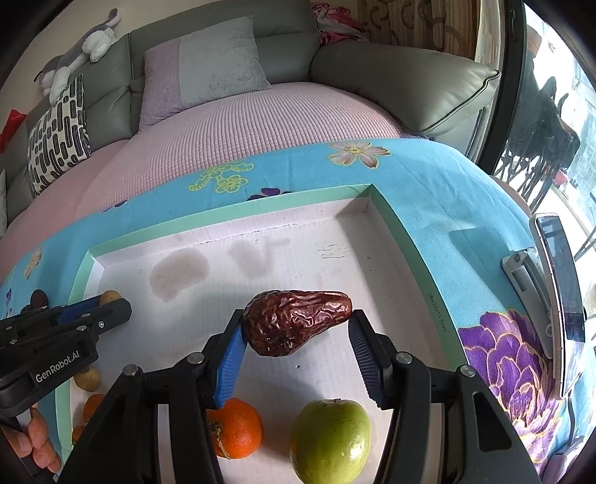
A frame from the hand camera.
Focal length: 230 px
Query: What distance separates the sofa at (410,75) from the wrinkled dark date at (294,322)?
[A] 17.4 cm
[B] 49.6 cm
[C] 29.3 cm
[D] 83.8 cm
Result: B
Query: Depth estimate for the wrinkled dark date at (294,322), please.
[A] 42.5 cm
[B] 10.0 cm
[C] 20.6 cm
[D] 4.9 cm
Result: B
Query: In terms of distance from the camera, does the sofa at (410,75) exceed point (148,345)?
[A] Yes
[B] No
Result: A
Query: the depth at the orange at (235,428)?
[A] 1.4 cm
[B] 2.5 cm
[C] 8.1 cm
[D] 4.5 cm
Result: C
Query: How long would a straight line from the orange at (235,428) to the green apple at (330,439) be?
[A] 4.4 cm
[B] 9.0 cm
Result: A
